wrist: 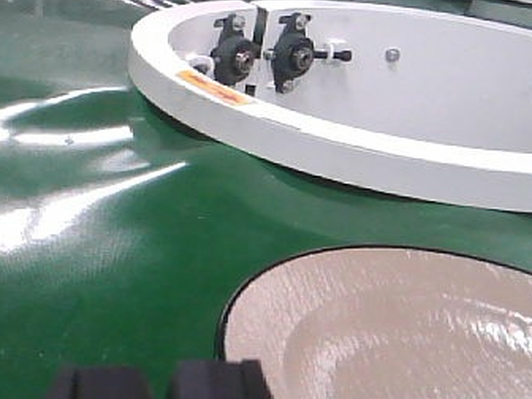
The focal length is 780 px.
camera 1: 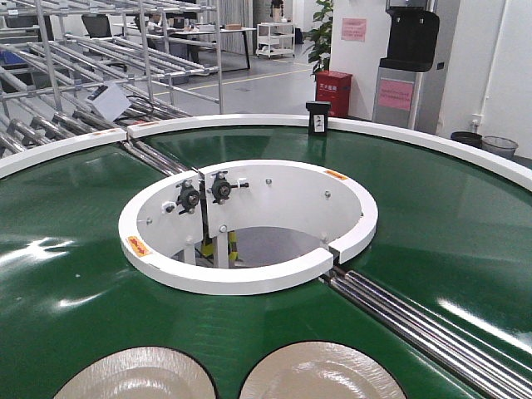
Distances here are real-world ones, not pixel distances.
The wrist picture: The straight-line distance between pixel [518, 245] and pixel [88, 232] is 291 mm.
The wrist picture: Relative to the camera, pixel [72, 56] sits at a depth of 807 mm.
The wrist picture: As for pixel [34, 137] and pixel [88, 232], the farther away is pixel [34, 137].
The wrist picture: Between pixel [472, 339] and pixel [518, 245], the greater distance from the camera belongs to pixel [518, 245].
